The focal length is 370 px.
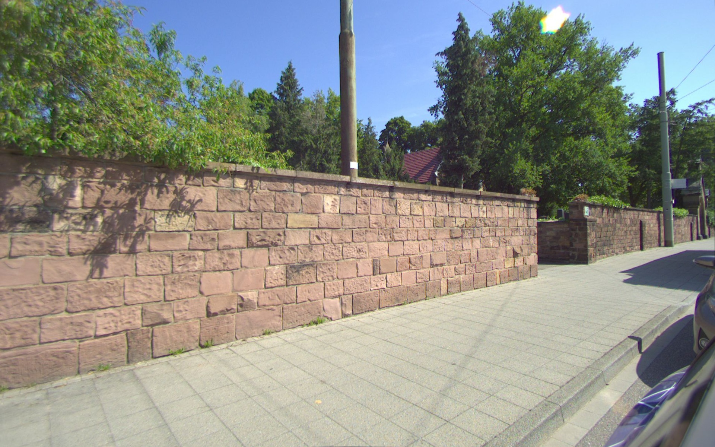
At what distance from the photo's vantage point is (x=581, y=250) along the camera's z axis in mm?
12664

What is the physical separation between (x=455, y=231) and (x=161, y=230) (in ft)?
16.7

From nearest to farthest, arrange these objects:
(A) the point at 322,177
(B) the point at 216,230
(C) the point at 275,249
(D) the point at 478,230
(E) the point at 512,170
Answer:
(B) the point at 216,230, (C) the point at 275,249, (A) the point at 322,177, (D) the point at 478,230, (E) the point at 512,170

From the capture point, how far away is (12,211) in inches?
117

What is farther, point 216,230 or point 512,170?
point 512,170

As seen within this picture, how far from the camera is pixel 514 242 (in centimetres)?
856

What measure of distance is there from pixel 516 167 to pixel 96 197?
25.2 meters

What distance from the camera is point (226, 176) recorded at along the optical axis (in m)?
4.15

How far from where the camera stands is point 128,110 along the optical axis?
12.2 feet

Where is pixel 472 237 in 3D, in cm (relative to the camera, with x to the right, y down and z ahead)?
(239, 34, 741)

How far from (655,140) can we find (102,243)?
131 feet

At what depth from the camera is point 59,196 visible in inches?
125

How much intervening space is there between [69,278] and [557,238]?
47.4 ft

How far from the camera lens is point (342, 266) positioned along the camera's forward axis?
17.1 ft

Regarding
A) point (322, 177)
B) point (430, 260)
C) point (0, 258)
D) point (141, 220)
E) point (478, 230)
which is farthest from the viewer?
point (478, 230)

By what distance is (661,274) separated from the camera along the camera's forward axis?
32.6 ft

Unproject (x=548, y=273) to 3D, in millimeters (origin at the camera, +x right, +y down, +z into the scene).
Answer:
(5275, 1403, 9944)

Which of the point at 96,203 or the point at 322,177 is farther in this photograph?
the point at 322,177

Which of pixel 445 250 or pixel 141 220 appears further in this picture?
pixel 445 250

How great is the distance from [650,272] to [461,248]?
706 cm

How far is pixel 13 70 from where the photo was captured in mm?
2765

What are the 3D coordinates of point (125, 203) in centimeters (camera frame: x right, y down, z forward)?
(-216, -15, 352)

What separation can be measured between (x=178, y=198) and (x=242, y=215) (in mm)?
716
